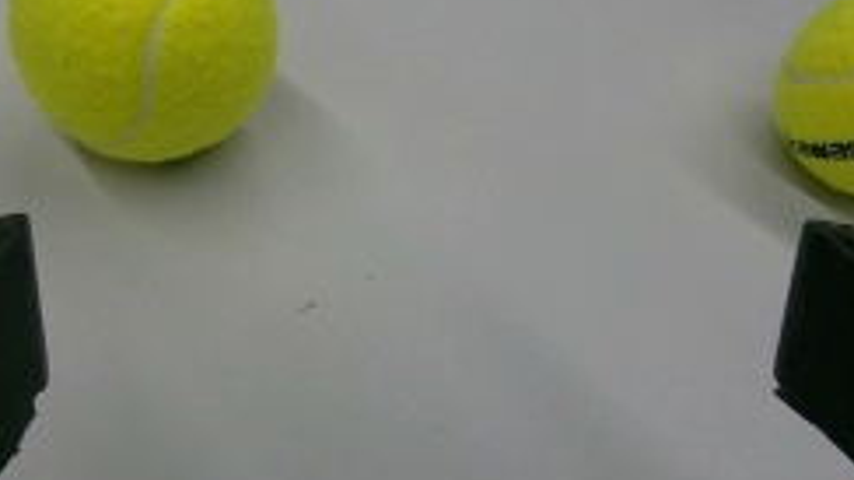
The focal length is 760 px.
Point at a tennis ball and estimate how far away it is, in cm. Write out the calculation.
Location: (141, 1)
Endpoints: (12, 28), (274, 28)
Size in pixels = 274 - 12 = 262 px
Real size ≈ 6.1 cm
Distance = focal length × real size / size in pixels = 760 × 6.1 / 262 = 17.7 cm
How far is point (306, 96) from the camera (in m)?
0.238
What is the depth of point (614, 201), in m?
0.226
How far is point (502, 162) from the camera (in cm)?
23.0
